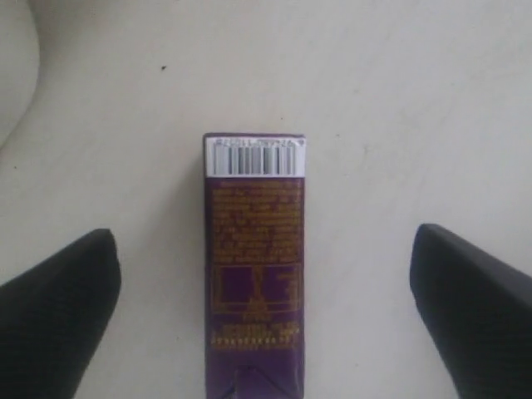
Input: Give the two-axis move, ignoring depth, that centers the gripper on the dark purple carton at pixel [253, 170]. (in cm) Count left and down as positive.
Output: (+0.5, -3.2)
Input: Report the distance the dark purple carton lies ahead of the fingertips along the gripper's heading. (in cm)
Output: 1.4
